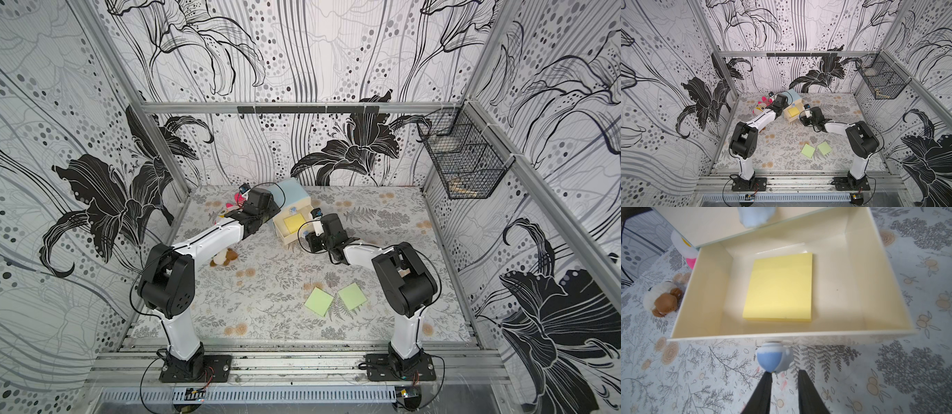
Operator: Is the point at (677, 381) less than 30 centimetres away from where the picture was taken? (yes/no)
Robot: Yes
Operator: depth of the open drawer located at (703, 293)
Tell me briefly.
Robot: Close to 12.9 centimetres.
Operator: Which is farther from the spot the photo was taken from, the small brown-and-white plush located at (663, 299) or the point at (919, 299)? Tell me briefly.
Robot: That would be the small brown-and-white plush located at (663, 299).
Operator: Estimate the true distance between the point at (753, 224) and the small brown-and-white plush located at (663, 299). Tell me briefly.
Robot: 29.2 centimetres
